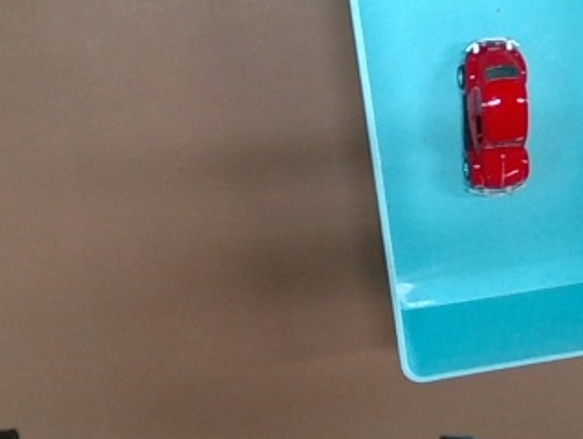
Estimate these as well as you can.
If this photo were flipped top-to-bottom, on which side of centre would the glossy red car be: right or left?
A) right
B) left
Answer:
A
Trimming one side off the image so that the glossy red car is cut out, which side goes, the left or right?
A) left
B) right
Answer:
B
